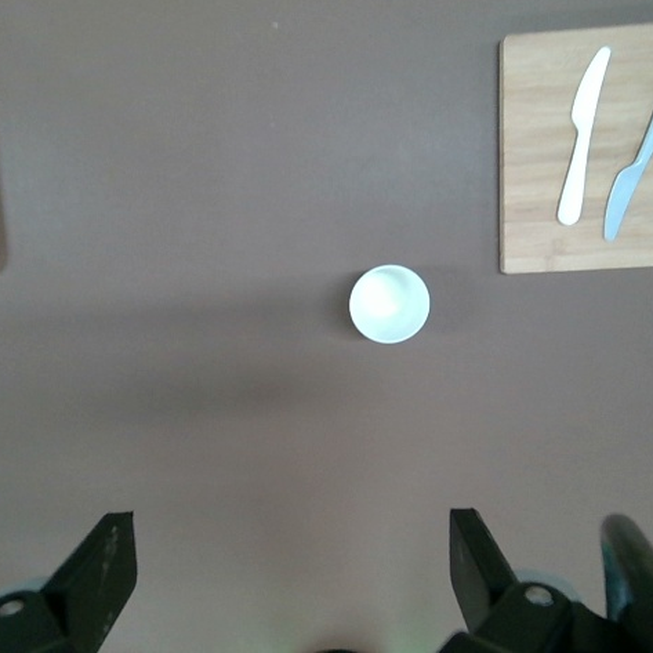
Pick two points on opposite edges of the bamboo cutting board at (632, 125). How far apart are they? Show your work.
True size ≈ 23.6 cm
Opposite edges: (628, 26), (638, 265)
Apparent size = √((638 − 628)² + (265 − 26)²) = 239 px
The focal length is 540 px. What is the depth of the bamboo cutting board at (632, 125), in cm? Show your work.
Depth = focal length × true size ÷ apparent size = 540 × 23.6 ÷ 239 = 53.3 cm
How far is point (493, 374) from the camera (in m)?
0.60
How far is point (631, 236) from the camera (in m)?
0.56
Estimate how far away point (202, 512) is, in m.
0.65
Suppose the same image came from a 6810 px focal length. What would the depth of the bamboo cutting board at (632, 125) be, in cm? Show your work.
Depth = focal length × true size ÷ apparent size = 6810 × 23.6 ÷ 239 = 672.5 cm
